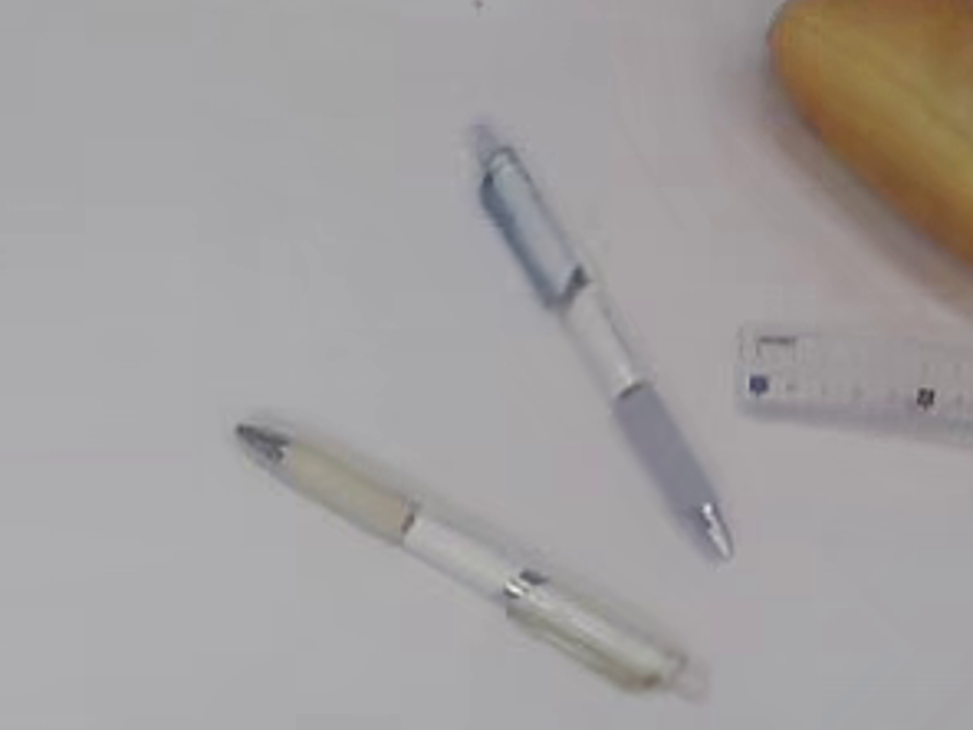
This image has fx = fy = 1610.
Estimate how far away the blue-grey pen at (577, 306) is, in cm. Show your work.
Real span ≈ 14.6 cm
Opposite edges: (473, 140), (731, 549)
Span in the image = sqrt((731 - 473)^2 + (549 - 140)^2) = 484 px
Depth = focal length * real span / span in the image = 1610 * 14.6 / 484 = 48.6 cm
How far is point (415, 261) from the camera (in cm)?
47.7
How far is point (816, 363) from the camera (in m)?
0.485
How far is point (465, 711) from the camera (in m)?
0.439
